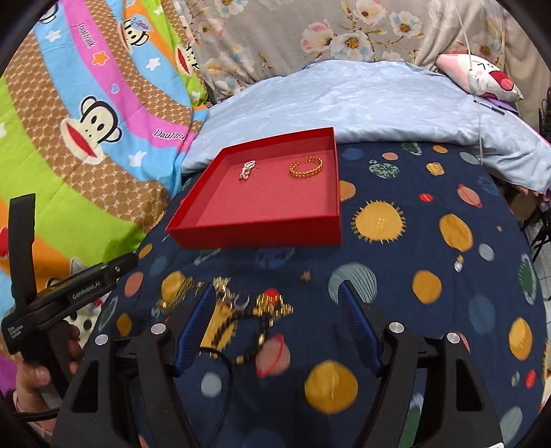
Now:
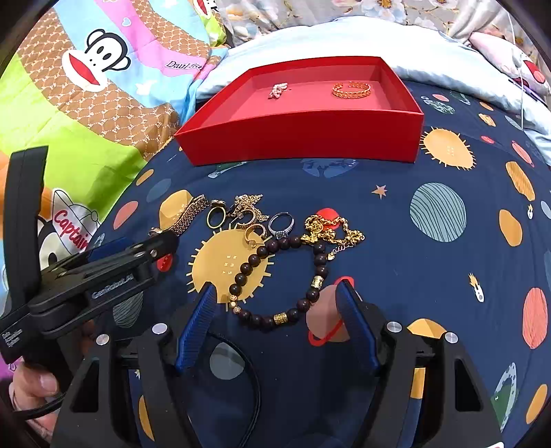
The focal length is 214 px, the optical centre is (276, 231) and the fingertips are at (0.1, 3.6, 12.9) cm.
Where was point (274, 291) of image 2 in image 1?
[237, 347]
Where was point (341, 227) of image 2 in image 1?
[278, 303]
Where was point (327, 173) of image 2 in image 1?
[271, 264]
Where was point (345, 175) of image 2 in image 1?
[283, 266]
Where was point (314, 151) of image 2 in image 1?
[264, 245]
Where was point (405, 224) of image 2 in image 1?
[322, 299]
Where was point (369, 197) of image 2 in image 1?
[298, 281]
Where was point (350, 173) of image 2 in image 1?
[286, 263]
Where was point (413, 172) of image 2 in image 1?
[336, 255]
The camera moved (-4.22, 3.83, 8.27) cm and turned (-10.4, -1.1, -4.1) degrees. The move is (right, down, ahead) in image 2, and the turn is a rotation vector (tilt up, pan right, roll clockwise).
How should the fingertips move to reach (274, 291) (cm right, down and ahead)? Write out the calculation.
In image 1: (237, 347)
Lens distortion: too large to triangulate
Depth: about 13.1 cm
Right of the camera = (x - centre x) * depth / focal length = (274 - 276) * 13.1 / 214 = -0.1 cm
Down from the camera = (y - centre y) * depth / focal length = (291 - 231) * 13.1 / 214 = 3.7 cm
From the fingertips = (right, down, depth) - fingertips = (-0.1, 3.7, 13.1) - (0.1, 3.6, 12.9) = (-0.2, 0.1, 0.2) cm
Between the fingers? yes
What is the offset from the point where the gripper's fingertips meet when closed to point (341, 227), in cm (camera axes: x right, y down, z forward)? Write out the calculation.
In image 1: (278, 303)
Lens distortion: small
With the camera's turn undone = (278, 303) rotated by (10.4, 1.1, 4.1) degrees = (278, 262)
Disparity in x = 278 - 341 = -63 px
Pixels from centre = 278 - 276 = 2 px
Depth = (focal length * move right - pixels from centre * move ahead) / disparity = (214 * (-4.22) - 2 * 8.27) / (-63) = (-903.08 - 16.54) / (-63) = -919.62 / (-63) = 14.6 cm
Right of the camera = (x - centre x) * depth / focal length = (341 - 276) * 14.6 / 214 = 4.4 cm
Down from the camera = (y - centre y) * depth / focal length = (227 - 231) * 14.6 / 214 = -0.3 cm
From the fingertips = (right, down, depth) - fingertips = (4.4, -0.3, 14.6) - (0.1, 3.6, 12.9) = (4.3, -3.9, 1.7) cm
Between the fingers? no
